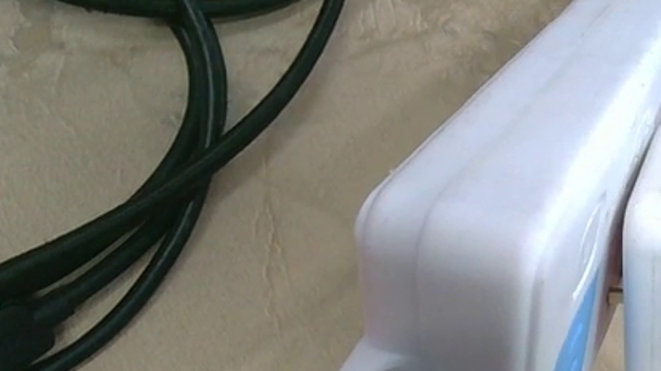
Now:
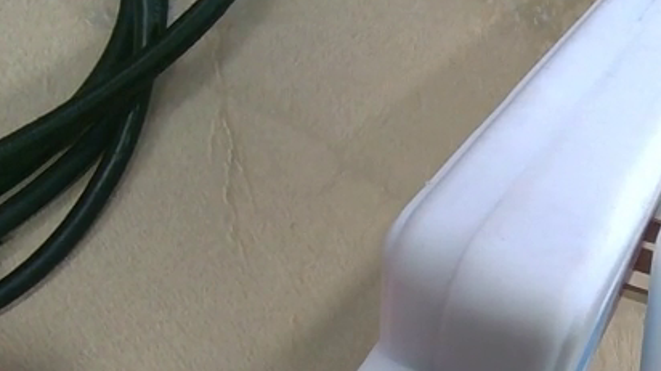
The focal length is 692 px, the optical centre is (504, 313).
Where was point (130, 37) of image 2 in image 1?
[196, 137]
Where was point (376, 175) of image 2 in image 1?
hidden
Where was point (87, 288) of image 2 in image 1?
[140, 354]
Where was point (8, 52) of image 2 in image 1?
[90, 147]
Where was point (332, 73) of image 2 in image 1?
[363, 166]
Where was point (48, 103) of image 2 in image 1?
[120, 191]
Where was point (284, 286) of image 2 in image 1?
[312, 356]
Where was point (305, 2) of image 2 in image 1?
[342, 105]
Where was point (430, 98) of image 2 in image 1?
hidden
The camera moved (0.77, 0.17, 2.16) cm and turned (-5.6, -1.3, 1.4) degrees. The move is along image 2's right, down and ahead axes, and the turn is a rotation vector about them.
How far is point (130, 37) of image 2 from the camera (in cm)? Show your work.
Match in image 1: (196, 137)
Lens distortion: small
With the camera's turn undone = (196, 137) rotated by (5.6, 1.3, -1.4) degrees = (201, 73)
Shift in x = 201 - 130 = 71 px
Pixels from centre = 201 - 504 = -303 px
Depth = (focal length * move right - pixels from centre * move ahead) / shift = (692 * 0.77 - (-303) * 2.16) / 71 = (532.84 - (-654.48)) / 71 = 1187.32 / 71 = 16.7 cm
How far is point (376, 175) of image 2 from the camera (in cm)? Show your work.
Match in image 1: hidden, so can't triangulate
Depth by eye: about 22.1 cm
